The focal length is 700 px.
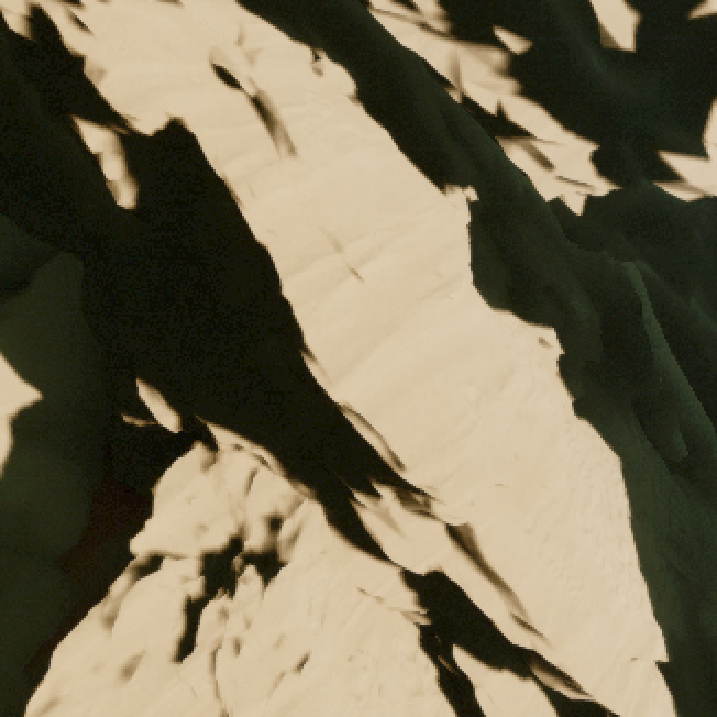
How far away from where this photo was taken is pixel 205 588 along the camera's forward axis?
44.8ft

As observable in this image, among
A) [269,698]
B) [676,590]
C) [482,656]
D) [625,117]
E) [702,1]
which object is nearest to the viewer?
[702,1]

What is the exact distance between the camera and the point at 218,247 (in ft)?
43.4

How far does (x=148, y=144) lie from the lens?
39.3ft

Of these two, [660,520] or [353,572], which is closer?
[353,572]

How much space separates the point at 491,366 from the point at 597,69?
647 cm

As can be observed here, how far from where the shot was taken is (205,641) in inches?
510

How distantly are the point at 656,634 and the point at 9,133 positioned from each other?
1739 cm

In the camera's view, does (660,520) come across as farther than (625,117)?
Yes

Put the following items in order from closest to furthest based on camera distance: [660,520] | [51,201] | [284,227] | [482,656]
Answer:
[284,227] → [51,201] → [482,656] → [660,520]

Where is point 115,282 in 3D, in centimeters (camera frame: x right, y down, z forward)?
(-460, -165, 1490)

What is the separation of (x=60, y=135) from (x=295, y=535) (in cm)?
890

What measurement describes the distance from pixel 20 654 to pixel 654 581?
13.7 metres

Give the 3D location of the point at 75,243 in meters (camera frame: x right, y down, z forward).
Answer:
(-5.66, -2.55, 15.69)

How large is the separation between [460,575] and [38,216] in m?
11.0

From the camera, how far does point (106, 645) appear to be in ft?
41.5

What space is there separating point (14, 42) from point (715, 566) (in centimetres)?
2240

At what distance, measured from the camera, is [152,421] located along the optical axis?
15951 millimetres

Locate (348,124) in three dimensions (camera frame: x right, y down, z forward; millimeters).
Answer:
(-148, -4273, 12460)

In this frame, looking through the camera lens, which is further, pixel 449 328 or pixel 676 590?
pixel 676 590

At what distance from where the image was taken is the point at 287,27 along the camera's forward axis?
40.7 ft

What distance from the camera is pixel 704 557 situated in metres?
21.2

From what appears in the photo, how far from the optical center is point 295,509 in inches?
592
